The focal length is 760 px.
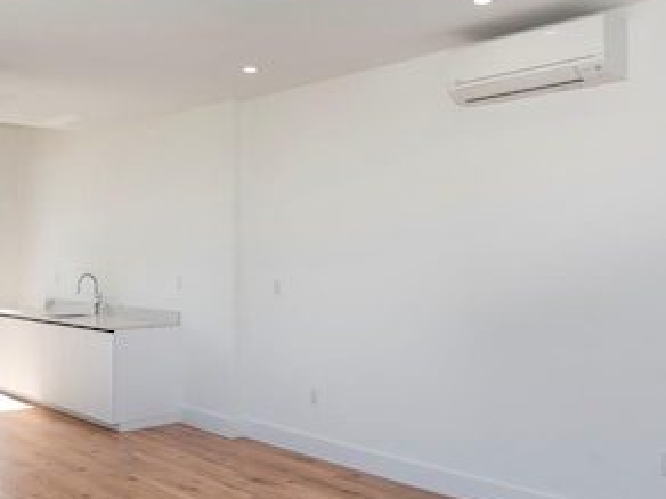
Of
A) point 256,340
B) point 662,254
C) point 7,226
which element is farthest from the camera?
point 7,226

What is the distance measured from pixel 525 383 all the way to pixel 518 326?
313mm

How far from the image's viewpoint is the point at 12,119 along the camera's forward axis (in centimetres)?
690

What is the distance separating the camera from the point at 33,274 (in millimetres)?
8222

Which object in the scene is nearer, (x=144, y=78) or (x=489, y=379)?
(x=489, y=379)

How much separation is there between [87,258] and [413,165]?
406 centimetres

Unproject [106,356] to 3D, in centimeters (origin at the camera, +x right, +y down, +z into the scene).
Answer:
(-183, 86, 596)

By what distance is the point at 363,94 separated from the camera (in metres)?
5.12

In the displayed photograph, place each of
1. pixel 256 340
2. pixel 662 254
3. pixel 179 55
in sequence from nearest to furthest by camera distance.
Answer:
pixel 662 254 < pixel 179 55 < pixel 256 340

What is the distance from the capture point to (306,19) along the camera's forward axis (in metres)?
3.94

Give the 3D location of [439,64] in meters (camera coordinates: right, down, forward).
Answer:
(0.62, -1.09, 4.68)

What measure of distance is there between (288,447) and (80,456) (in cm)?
147

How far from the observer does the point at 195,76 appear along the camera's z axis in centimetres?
513

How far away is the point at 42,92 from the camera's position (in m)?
5.62

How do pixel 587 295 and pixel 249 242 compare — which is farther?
pixel 249 242

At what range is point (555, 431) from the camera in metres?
4.04

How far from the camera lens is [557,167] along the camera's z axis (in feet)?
13.4

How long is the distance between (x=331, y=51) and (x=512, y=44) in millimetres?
1091

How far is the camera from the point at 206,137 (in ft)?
20.4

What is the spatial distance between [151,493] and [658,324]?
2.92 metres

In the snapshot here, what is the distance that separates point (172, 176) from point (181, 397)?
1.89 m

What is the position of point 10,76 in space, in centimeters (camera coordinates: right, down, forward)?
(-218, -116, 511)

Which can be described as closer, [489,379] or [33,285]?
[489,379]
